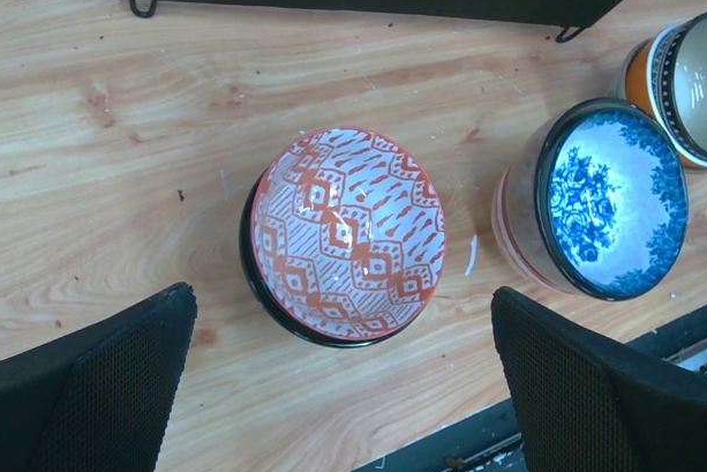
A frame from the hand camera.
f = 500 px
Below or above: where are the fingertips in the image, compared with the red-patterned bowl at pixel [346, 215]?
below
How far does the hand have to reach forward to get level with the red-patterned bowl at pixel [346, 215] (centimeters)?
about 13.3cm
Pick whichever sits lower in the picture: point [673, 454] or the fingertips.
point [673, 454]
